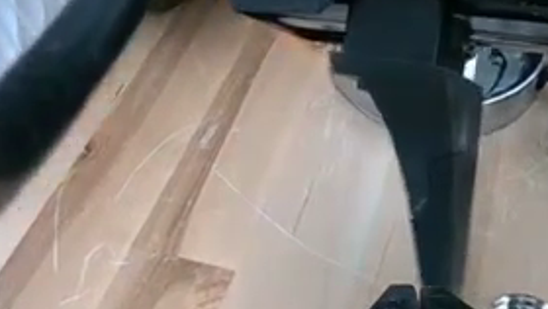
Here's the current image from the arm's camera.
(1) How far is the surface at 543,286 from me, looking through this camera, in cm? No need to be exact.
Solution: 22 cm
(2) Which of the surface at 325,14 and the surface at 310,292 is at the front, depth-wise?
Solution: the surface at 325,14
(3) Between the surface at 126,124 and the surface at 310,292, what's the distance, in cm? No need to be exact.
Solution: 12 cm
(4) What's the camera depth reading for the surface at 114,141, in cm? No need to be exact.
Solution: 29 cm
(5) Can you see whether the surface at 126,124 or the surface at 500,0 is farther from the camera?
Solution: the surface at 126,124
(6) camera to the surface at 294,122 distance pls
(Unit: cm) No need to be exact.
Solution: 28 cm
